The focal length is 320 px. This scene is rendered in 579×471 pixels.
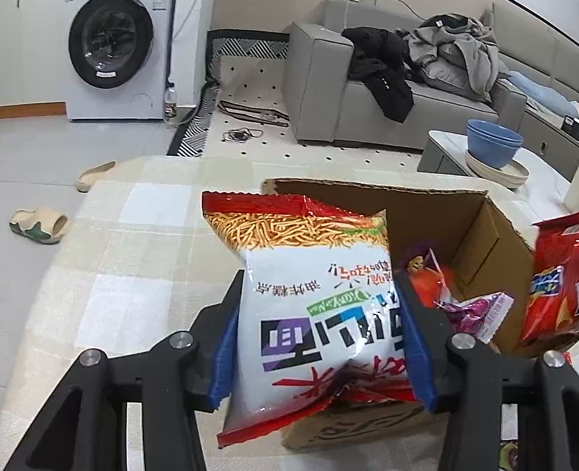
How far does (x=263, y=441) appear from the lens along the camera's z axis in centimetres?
22.0

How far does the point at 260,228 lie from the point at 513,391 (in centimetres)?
10.0

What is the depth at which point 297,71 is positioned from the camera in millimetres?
1987

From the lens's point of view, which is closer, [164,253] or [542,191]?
[164,253]

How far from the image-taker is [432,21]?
6.982 ft

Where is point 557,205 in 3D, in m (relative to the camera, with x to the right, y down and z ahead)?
(1.021, -0.084, 0.911)

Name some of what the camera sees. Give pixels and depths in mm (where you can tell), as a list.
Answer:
- checked table (134, 233): 389 mm
- white snack bag (311, 302): 101 mm
- cardboard box (483, 233)
- sofa (332, 88): 1736 mm
- purple packet (478, 311)

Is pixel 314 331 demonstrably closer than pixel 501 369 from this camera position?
No

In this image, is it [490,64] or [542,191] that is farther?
[490,64]

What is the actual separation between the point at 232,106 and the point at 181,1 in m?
0.98

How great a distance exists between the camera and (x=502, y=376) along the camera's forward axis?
6.4 cm

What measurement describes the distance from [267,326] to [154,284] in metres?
0.28

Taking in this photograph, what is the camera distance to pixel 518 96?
1.92 meters

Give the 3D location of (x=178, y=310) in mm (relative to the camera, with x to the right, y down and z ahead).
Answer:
(-116, 79, 317)

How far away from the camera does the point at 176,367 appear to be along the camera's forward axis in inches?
2.81

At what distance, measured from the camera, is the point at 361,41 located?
1.68 metres

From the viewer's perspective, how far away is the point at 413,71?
217.5 cm

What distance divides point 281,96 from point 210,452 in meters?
2.81
